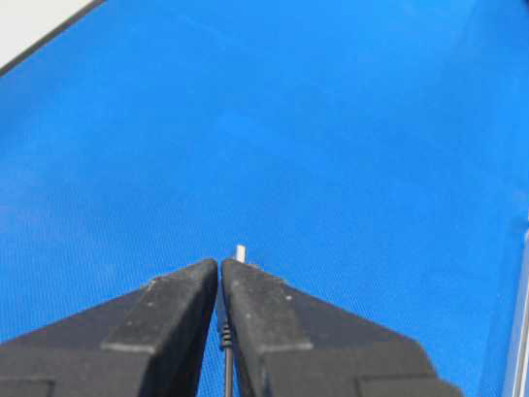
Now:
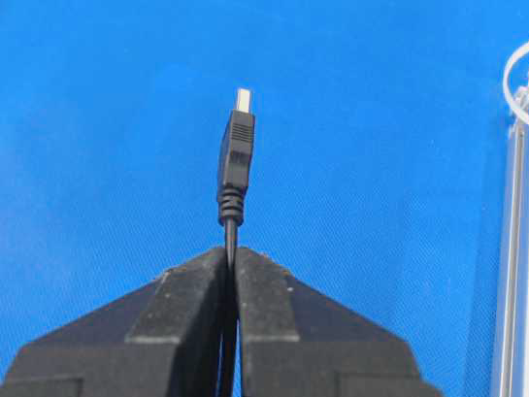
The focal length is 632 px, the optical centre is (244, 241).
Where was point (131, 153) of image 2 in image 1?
[184, 180]
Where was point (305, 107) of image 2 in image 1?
[347, 175]
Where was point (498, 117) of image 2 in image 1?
[518, 221]
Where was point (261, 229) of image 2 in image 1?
[294, 270]
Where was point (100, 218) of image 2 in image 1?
[146, 229]
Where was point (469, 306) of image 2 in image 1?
[478, 377]
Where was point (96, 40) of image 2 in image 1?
[167, 81]
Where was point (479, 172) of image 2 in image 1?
[498, 263]
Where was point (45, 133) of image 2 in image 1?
[107, 147]
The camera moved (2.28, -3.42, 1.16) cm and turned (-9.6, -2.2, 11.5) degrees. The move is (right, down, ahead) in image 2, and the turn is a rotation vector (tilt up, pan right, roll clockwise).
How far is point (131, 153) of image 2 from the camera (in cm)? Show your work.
Same point in image 1: (184, 180)
Lens distortion: small
With the camera's turn undone = (184, 180) rotated by (9.6, 2.2, -11.5) degrees = (185, 83)
Shift in y = 83 - 153 = -70 px
Pixels from centre = 83 - 241 = -158 px
Depth = (focal length · move down - pixels from centre · move ahead) / shift = (632 · (-3.42) - (-158) · 1.16) / (-70) = (-2161.44 - (-183.28)) / (-70) = -1978.16 / (-70) = 28.3 cm
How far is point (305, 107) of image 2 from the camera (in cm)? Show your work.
Same point in image 1: (347, 175)
Lens distortion: small
With the camera's turn undone = (347, 175) rotated by (9.6, 2.2, -11.5) degrees = (349, 42)
Shift in y = 42 - 107 = -65 px
Pixels from centre = 42 - 241 = -199 px
Depth = (focal length · move down - pixels from centre · move ahead) / shift = (632 · (-3.42) - (-199) · 1.16) / (-65) = (-2161.44 - (-230.84)) / (-65) = -1930.6 / (-65) = 29.7 cm
